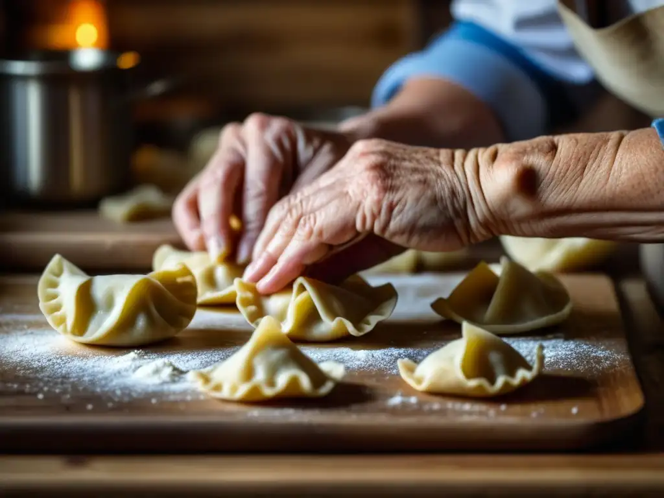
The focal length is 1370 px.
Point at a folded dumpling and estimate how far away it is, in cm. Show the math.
Pixel: (320, 307)
Opposite edges: (238, 307), (393, 308)
Span in the image = √((393 − 238)² + (308 − 307)²) = 155 px
Physical span ≈ 8.5 cm
Distance from the camera = focal length × physical span / span in the image = 1370 × 8.5 / 155 = 75.1 cm
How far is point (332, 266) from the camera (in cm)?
78.7
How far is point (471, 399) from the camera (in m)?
0.661
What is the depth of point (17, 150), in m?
0.985
